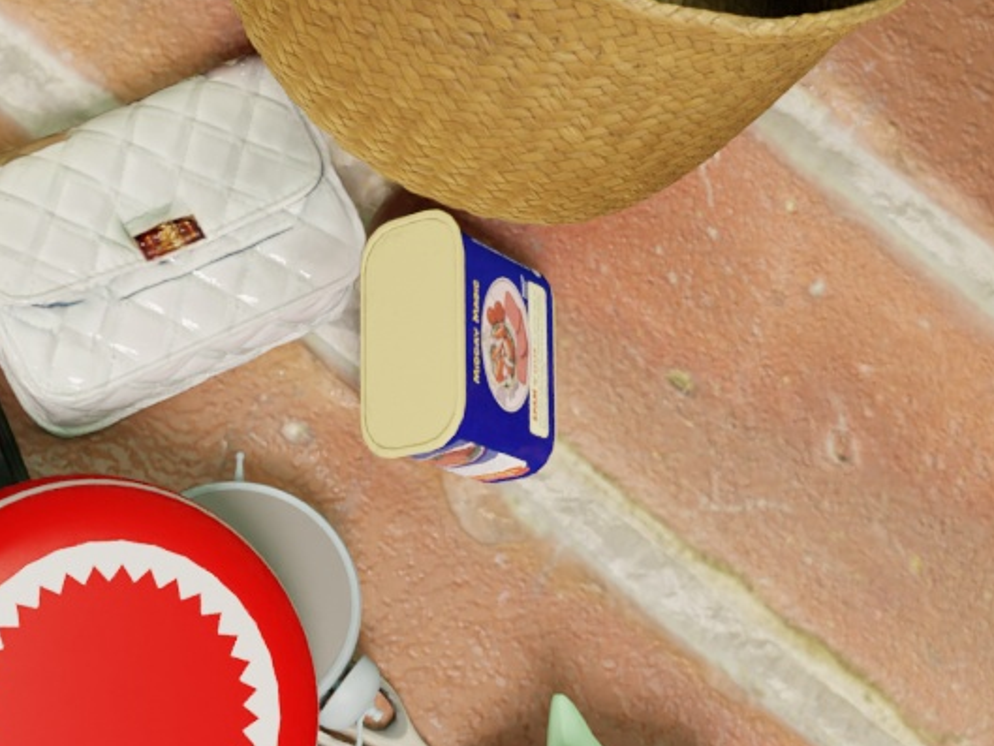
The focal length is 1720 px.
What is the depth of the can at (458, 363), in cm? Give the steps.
Endpoints: (450, 215), (451, 472)
Real size: about 12.6 cm
Apparent size = sqrt((451 - 450)^2 + (472 - 215)^2) = 257 px
Distance from the camera = focal length * real size / apparent size = 1720 * 12.6 / 257 = 84.3 cm
